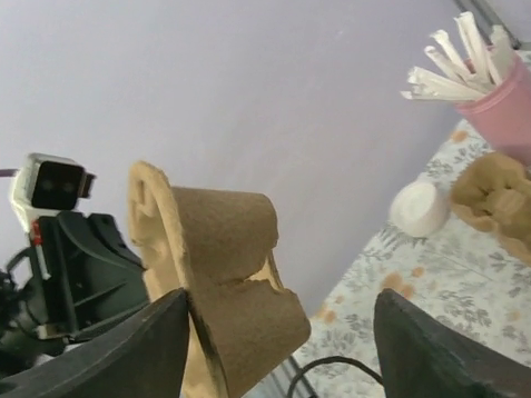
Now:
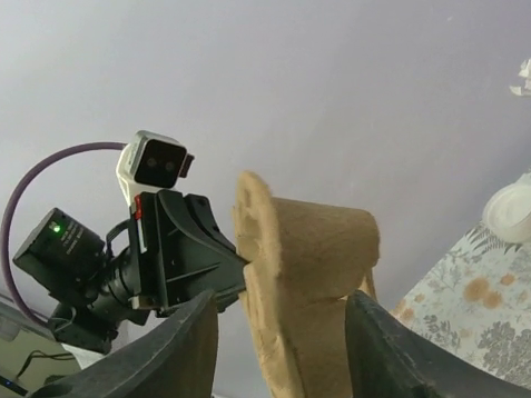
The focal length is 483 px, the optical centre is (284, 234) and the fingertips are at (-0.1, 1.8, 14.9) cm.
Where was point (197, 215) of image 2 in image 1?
[101, 233]
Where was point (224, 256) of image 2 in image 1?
[130, 271]
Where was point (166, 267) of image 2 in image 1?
[72, 291]
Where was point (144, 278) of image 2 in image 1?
[50, 306]
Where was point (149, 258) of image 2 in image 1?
[54, 284]
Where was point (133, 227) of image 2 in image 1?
[33, 254]
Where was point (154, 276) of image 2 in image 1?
[60, 302]
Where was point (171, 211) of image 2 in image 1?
[73, 233]
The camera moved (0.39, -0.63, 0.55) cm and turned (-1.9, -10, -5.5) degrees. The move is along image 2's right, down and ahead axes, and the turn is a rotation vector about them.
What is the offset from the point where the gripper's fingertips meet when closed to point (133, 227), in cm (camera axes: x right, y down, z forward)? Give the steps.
In image 1: (33, 254)
Lens distortion: small
With the camera's turn undone = (33, 254) rotated by (1.9, 10, 5.5) degrees = (132, 219)
Disparity in y = 219 - 227 = -8 px, too small to triangulate
Depth ≈ 38.8 cm
Right of the camera = (x - centre x) * depth / focal length = (133 - 284) * 38.8 / 483 = -12.1 cm
Down from the camera = (y - centre y) * depth / focal length = (227 - 234) * 38.8 / 483 = -0.6 cm
From the fingertips = (right, down, depth) - fingertips = (-12.1, -0.6, 38.8) - (-0.1, 1.8, 14.9) = (-12.0, -2.4, 23.9) cm
Is that point where the fingertips would close? no
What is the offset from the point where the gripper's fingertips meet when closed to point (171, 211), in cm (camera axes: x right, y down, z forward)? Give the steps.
In image 1: (73, 233)
Lens distortion: small
With the camera's turn undone = (73, 233) rotated by (1.9, 10, 5.5) degrees = (169, 202)
Disparity in y = 202 - 211 = -9 px, too small to triangulate
Depth ≈ 37.9 cm
Right of the camera = (x - centre x) * depth / focal length = (171 - 284) * 37.9 / 483 = -8.9 cm
Down from the camera = (y - centre y) * depth / focal length = (211 - 234) * 37.9 / 483 = -1.8 cm
From the fingertips = (right, down, depth) - fingertips = (-8.9, -1.8, 37.9) - (-0.1, 1.8, 14.9) = (-8.8, -3.6, 23.0) cm
Is that point where the fingertips would close? no
